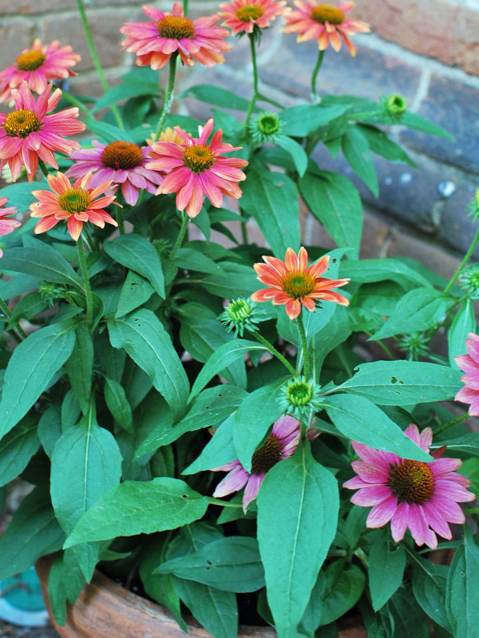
* **d(the green leaf at x=140, y=510, the green stem at x=255, y=81):** 38 centimetres
* **d(the orange cone center at x=412, y=481, the pink coneflower at x=198, y=169):** 26 centimetres
* **the orange cone center at x=412, y=481 real width:** 3 centimetres
